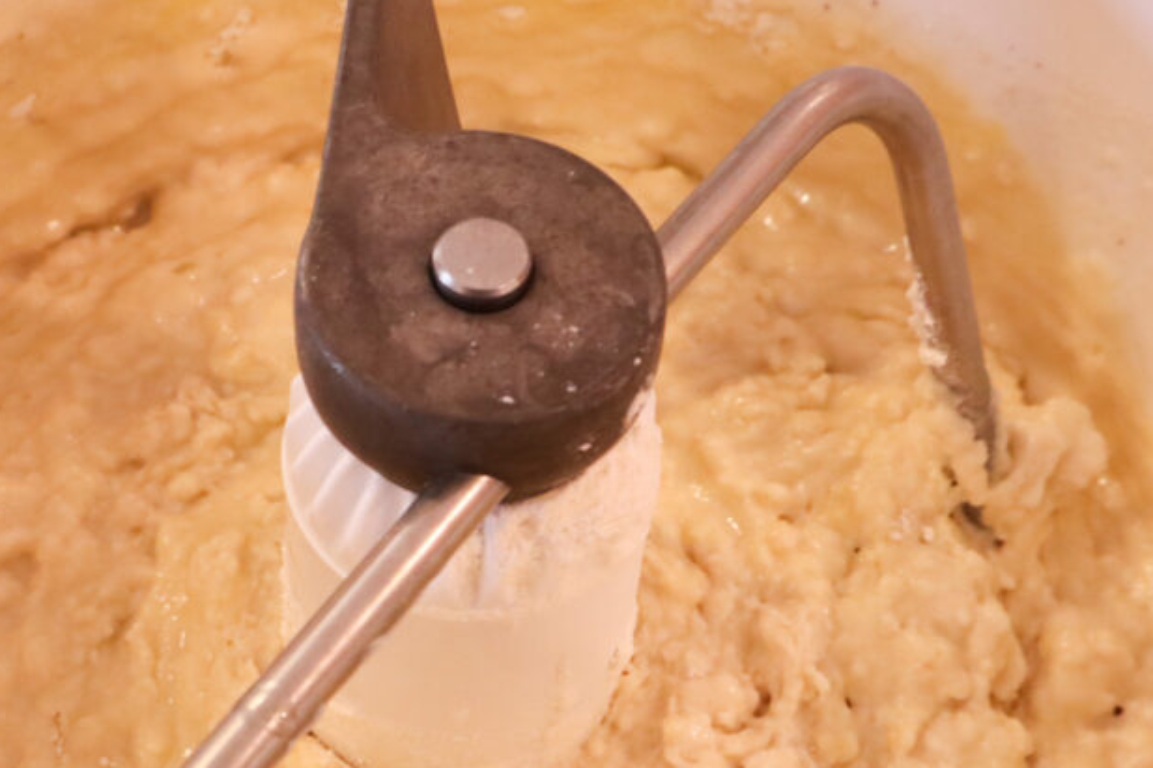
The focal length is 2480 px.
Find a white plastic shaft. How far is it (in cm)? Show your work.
Position in the image: (479, 613)
Edges: (283, 610), (632, 613)
Apparent size = √((632 − 283)² + (613 − 610)²) = 349 px
Physical size ≈ 5.3 cm
Depth = focal length × physical size ÷ apparent size = 2480 × 5.3 ÷ 349 = 37.7 cm
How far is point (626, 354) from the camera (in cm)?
32.9
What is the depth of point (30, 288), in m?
0.461
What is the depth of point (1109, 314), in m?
0.439
